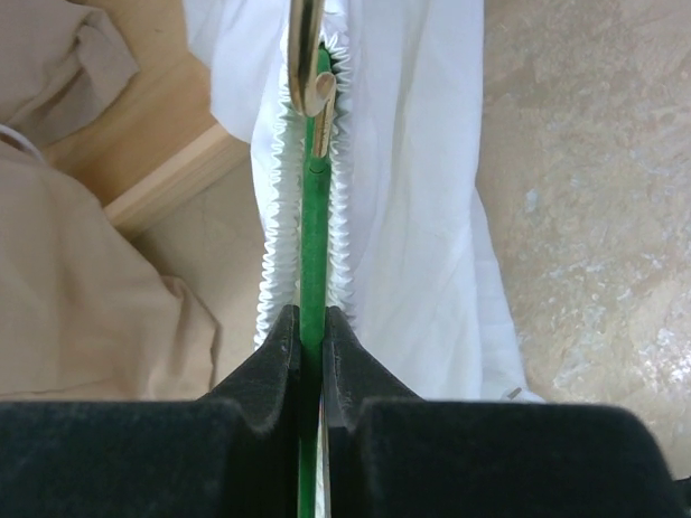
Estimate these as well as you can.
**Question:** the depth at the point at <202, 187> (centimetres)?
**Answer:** 41.1 centimetres.

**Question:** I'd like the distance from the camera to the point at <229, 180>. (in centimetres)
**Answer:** 41.2 centimetres.

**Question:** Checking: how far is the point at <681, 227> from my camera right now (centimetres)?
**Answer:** 31.9 centimetres.

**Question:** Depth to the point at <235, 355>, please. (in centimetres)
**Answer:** 41.8 centimetres.

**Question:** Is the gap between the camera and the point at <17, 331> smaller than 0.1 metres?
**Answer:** Nope.

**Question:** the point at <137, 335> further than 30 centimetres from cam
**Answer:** Yep.

